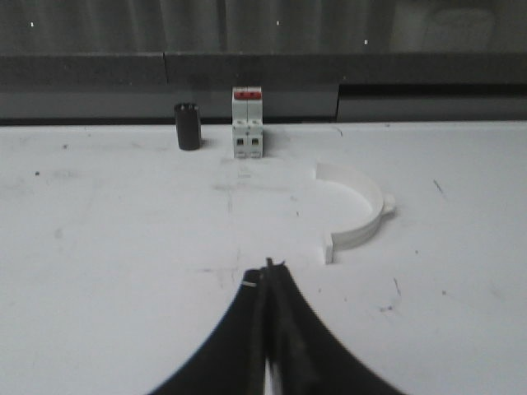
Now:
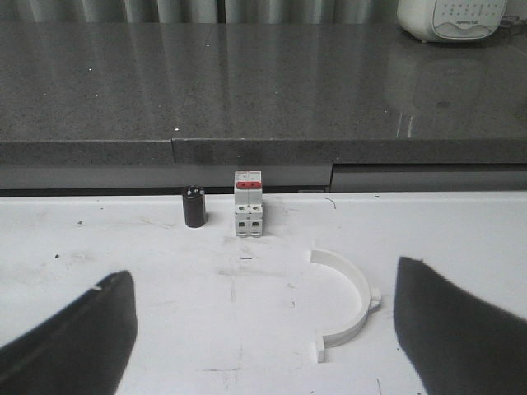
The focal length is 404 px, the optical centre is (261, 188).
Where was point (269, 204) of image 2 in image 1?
[270, 132]
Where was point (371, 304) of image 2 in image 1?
[384, 209]
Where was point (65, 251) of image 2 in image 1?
[46, 170]
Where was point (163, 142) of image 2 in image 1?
[154, 57]
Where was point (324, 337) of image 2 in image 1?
[333, 235]
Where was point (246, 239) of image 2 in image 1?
[245, 161]
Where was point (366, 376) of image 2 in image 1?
[380, 275]
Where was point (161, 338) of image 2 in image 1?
[149, 243]
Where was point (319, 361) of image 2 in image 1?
[327, 262]
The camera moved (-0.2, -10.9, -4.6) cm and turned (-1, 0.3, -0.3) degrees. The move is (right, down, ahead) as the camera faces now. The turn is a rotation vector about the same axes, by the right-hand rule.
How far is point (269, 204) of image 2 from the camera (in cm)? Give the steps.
In image 1: (270, 132)
Lens distortion: small
With the camera's turn undone = (270, 132) rotated by (1, -0.3, 0.3) degrees = (268, 125)
Disparity in y = 125 - 204 = -79 px
Pixels from centre = 125 - 188 = -63 px
Depth = (focal length * move down - pixels from centre * move ahead) / disparity = (404 * (-10.9) - (-63) * (-4.6)) / (-79) = (-4403.6 - 289.8) / (-79) = -4693.4 / (-79) = 59.4 cm
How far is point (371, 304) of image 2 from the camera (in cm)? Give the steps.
In image 1: (384, 209)
Lens distortion: small
With the camera's turn undone = (384, 209) rotated by (1, -0.3, 0.3) degrees = (382, 203)
Disparity in y = 203 - 304 = -101 px
Pixels from centre = 203 - 188 = 15 px
Depth = (focal length * move down - pixels from centre * move ahead) / disparity = (404 * (-10.9) - 15 * (-4.6)) / (-101) = (-4403.6 - (-69)) / (-101) = -4334.6 / (-101) = 42.9 cm
